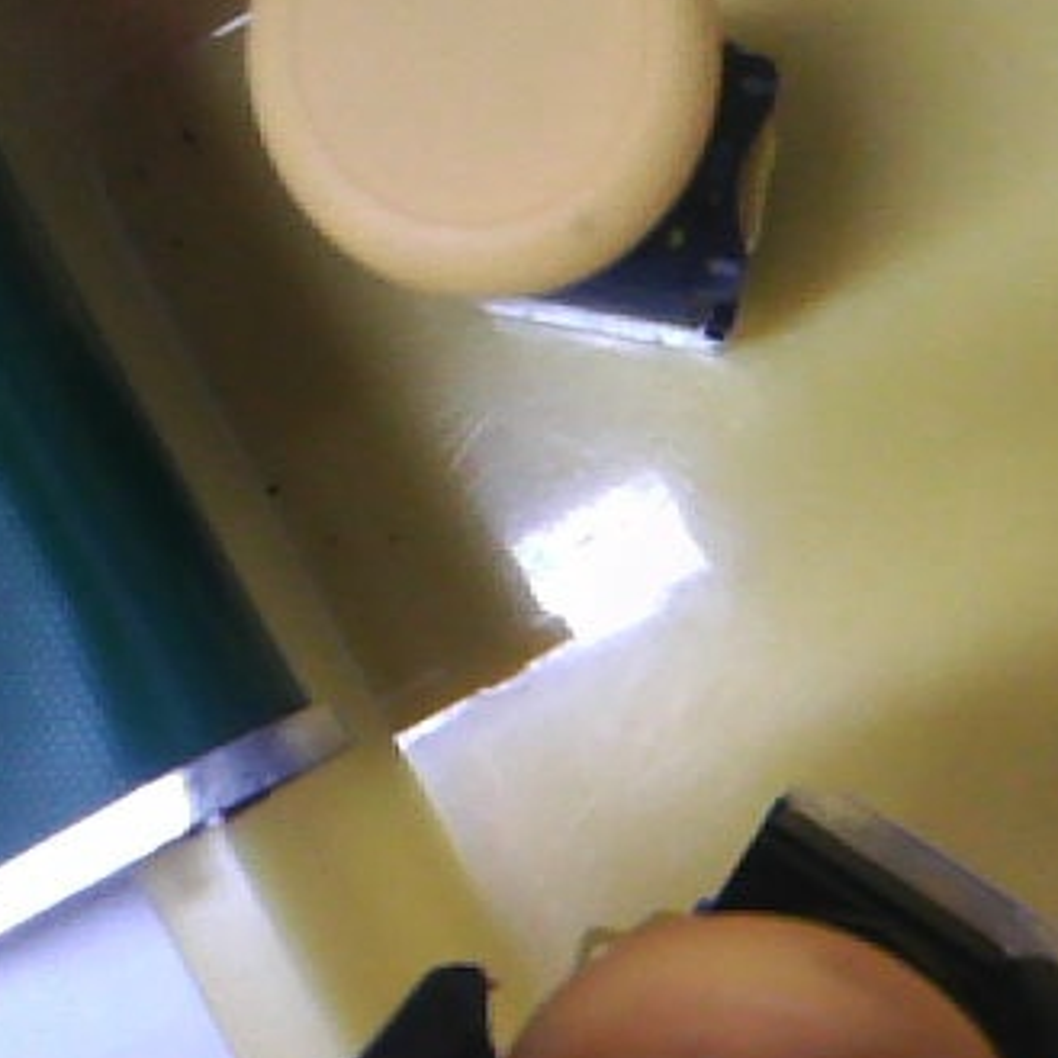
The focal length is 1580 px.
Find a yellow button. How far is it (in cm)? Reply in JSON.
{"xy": [480, 98], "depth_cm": 13.2}
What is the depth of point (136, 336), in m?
0.205
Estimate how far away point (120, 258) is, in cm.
20.9
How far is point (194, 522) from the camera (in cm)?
15.4
